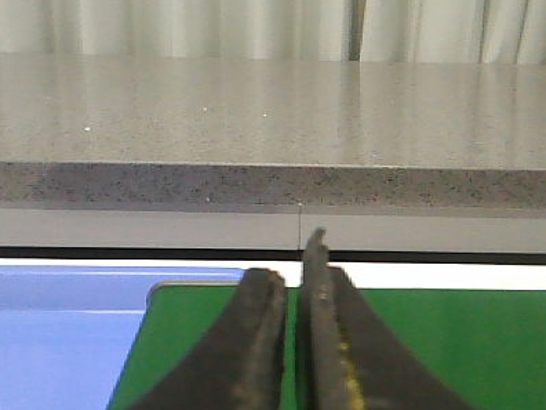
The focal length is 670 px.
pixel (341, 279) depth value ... 11 centimeters
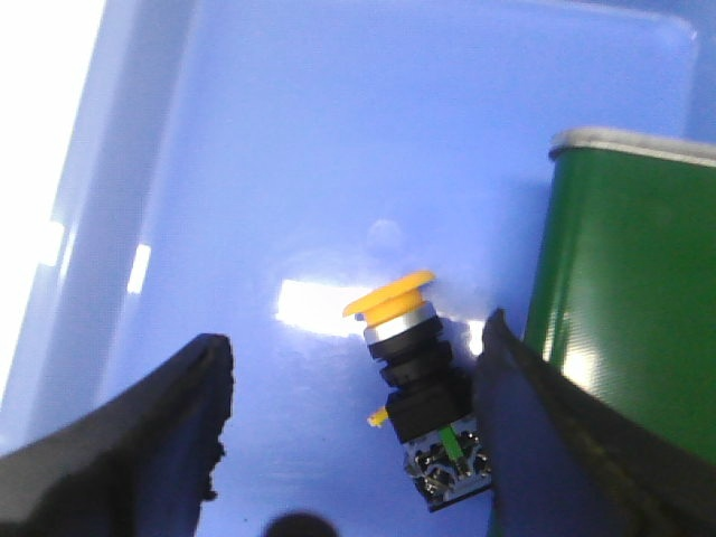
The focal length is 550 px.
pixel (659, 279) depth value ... 16 centimeters
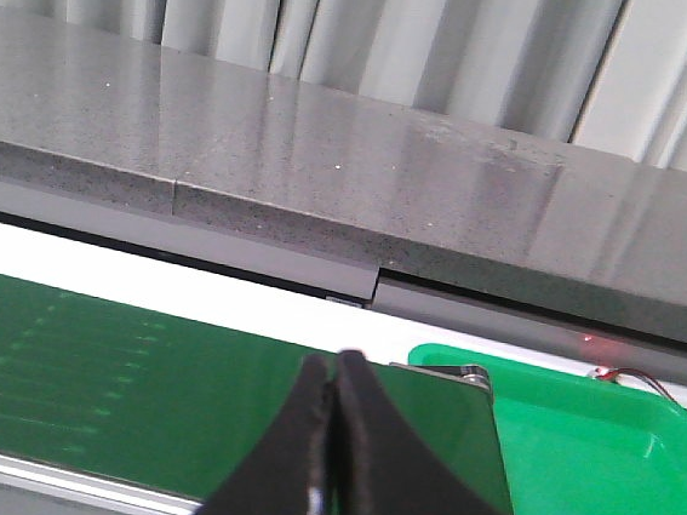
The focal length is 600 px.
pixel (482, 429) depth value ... 41 centimeters
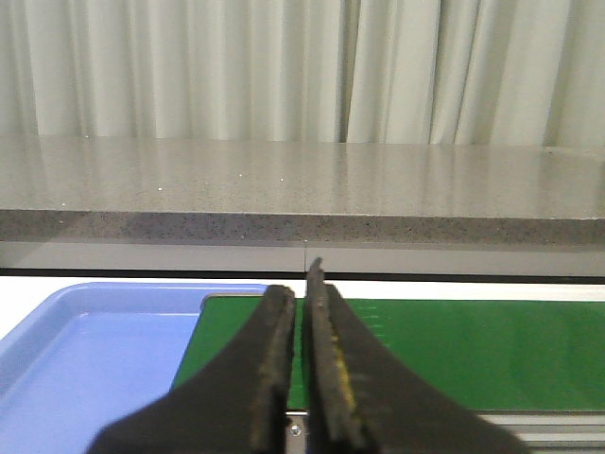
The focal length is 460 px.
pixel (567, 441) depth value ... 31 centimeters
